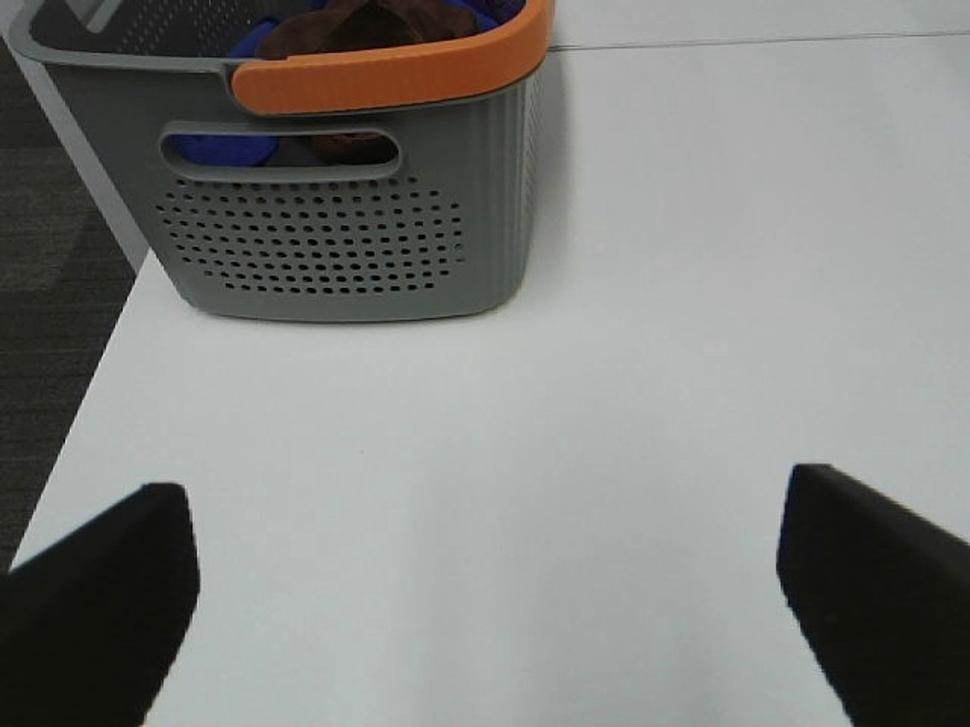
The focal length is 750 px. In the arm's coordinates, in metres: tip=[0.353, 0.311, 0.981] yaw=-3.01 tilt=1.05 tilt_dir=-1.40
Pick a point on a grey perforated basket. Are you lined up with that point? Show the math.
Grey perforated basket: pixel (335, 226)
Where the gripper would land if it went straight down: below the image
Error right in the image ~ -0.088 m
Error up in the image ~ 0.251 m
Image right, in the arm's axes = (cos(yaw), sin(yaw)) = (cos(-3.01), sin(-3.01)) = (-0.991, -0.131)
Image up, in the arm's axes = (-sin(yaw), cos(yaw)) = (0.131, -0.991)
Move = error right * image right + error up * image up = -0.088 * (-0.991, -0.131) + 0.251 * (0.131, -0.991) = (0.120, -0.237) m
New position = tip + move = (0.353, 0.311) + (0.120, -0.237) = (0.473, 0.074) m
Distance to move = sqrt(0.120**2 + (-0.237)**2) = 0.266 m
Lined up (within 0.02 m)? 0.266 >= 0.02, so no
